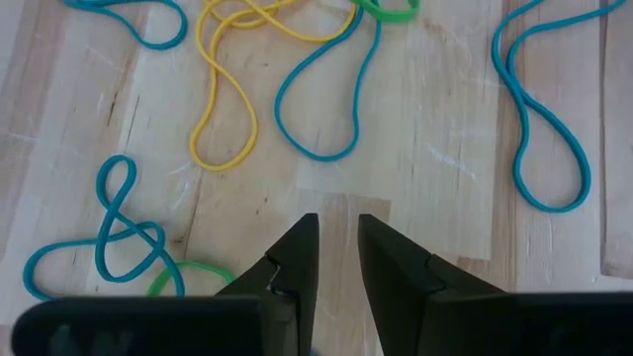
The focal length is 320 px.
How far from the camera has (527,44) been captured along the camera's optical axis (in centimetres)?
14.9

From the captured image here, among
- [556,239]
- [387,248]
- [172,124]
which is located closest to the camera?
[387,248]

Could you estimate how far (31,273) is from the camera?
149 mm

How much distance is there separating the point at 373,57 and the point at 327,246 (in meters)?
0.091

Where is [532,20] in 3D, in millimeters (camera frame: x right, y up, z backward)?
(103, 74, -150)

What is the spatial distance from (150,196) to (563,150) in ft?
0.615

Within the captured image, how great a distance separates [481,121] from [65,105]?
0.203 metres

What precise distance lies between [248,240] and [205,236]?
20 mm

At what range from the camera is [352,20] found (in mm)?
157

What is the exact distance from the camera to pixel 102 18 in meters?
0.169

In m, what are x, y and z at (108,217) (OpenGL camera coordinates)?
(-0.095, -0.019, -0.148)

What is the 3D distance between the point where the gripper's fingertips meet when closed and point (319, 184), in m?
0.040

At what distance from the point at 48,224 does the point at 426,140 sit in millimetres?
182

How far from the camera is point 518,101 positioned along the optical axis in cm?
14.3

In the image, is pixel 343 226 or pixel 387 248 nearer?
pixel 387 248

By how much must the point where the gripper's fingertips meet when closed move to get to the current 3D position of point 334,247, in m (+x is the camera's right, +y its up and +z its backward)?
(-0.002, -0.013, -0.031)

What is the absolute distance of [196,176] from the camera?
5.93 inches

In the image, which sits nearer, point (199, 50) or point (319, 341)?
point (319, 341)

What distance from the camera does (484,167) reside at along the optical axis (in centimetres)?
14.1

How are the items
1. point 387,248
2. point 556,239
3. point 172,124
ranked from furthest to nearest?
point 172,124, point 556,239, point 387,248

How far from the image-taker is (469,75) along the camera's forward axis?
5.84 inches

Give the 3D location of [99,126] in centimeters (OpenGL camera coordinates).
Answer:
(-10.7, 2.5, -15.9)

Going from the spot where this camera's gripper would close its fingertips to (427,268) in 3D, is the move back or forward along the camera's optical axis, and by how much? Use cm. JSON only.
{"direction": "back", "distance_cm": 4.0}

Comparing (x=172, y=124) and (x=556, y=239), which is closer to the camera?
(x=556, y=239)

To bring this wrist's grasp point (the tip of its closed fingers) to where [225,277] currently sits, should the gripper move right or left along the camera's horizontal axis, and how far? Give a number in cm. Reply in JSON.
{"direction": "left", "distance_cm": 5.0}

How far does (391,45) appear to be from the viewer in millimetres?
154
